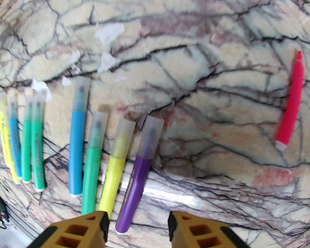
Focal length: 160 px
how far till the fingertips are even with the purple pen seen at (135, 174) Roughly 4.8 centimeters ahead of the tips.
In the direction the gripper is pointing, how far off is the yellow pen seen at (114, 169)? It's 5.4 centimeters.
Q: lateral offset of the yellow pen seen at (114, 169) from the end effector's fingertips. It's 2.6 centimeters left.
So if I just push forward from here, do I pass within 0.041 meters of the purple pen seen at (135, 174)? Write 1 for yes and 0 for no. 1
